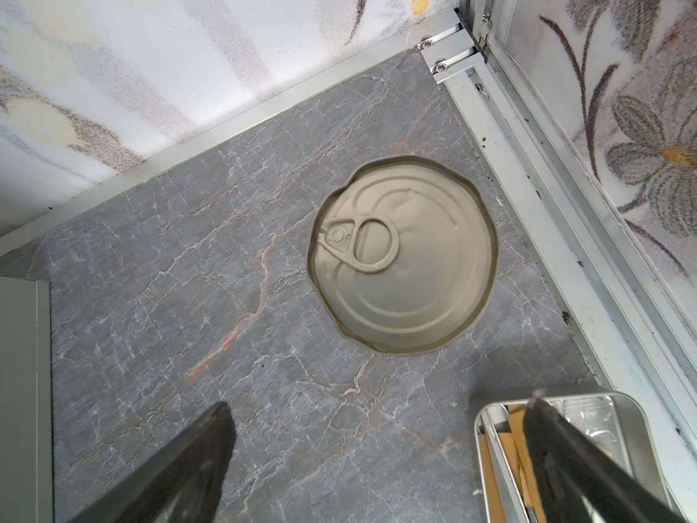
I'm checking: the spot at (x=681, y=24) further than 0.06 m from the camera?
Yes.
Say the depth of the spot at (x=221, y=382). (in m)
Approx. 0.238 m.
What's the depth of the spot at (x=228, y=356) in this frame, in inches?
Approx. 9.5 in.
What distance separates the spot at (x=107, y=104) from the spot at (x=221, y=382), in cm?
Approx. 24.7 cm.
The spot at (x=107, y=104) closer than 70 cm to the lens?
Yes.
